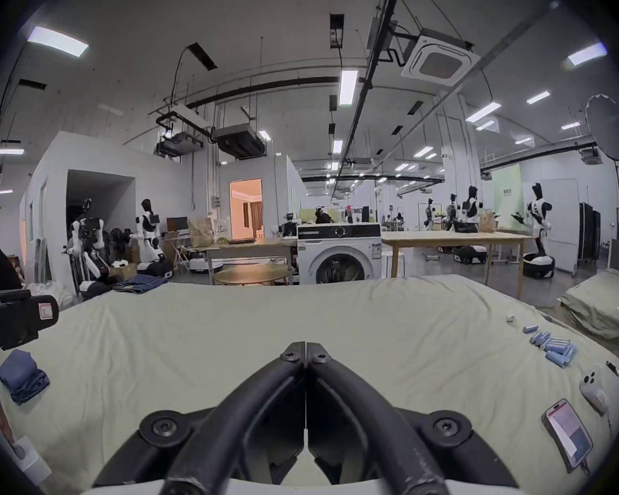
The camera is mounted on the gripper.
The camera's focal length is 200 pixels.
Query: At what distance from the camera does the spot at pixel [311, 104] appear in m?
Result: Approximately 6.12 m.
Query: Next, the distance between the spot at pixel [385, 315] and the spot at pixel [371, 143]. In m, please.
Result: roughly 9.13 m
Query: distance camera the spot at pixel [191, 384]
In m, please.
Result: About 0.29 m.
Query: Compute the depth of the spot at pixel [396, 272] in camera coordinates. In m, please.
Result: Roughly 1.40 m.
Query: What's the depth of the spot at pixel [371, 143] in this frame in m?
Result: It's about 7.96 m away.
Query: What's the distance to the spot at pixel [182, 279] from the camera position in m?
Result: Roughly 3.24 m from the viewpoint.
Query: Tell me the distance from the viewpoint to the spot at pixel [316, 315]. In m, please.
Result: Its depth is about 0.63 m.
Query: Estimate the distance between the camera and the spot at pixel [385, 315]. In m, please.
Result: 0.58 m or so.
